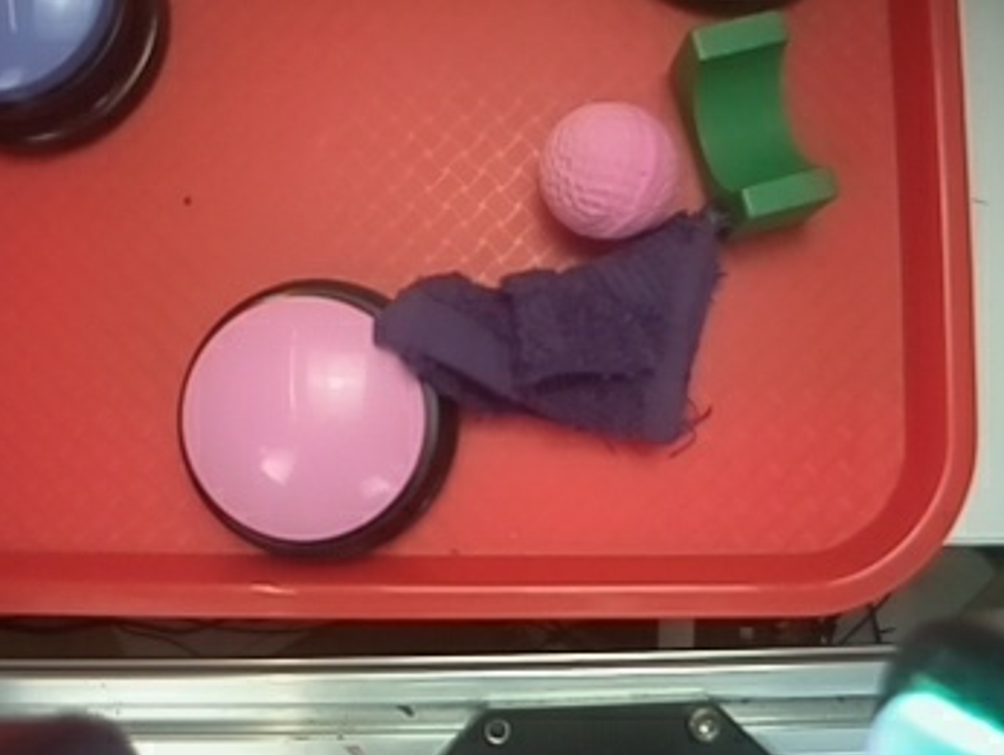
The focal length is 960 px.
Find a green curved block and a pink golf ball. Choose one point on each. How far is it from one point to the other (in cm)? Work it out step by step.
Green curved block: at (753, 123), depth ≈ 30.4 cm
Pink golf ball: at (613, 169), depth ≈ 27.8 cm
Gap across the image ≈ 5.2 cm
Depth gap = 30.4 − 27.8 = 2.6 cm
Total distance = √(gap across the image² + depth gap²) = √(5.2² + 2.6²) = 5.8 cm
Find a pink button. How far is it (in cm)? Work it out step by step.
Pixel: (311, 416)
Opposite edges: (227, 320), (372, 520)
Span in pixels = √((372 − 227)² + (520 − 320)²) = 247 px
Actual span ≈ 7.3 cm
Distance from the camera = focal length × actual span ÷ span in pixels = 960 × 7.3 ÷ 247 = 28.4 cm
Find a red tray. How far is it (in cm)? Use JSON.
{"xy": [311, 590], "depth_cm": 29.4}
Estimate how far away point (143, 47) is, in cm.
30.6
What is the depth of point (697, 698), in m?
0.282
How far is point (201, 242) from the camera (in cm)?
31.1
